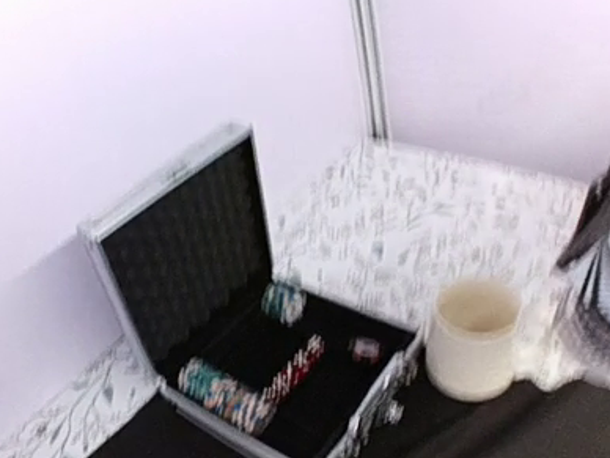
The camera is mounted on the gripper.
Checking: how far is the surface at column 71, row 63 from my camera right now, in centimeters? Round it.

50

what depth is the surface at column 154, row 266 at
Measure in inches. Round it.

19

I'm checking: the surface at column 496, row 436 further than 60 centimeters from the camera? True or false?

false

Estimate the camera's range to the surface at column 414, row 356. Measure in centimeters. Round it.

54

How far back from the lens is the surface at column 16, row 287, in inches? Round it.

20

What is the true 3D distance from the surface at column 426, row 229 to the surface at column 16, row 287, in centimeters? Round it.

54

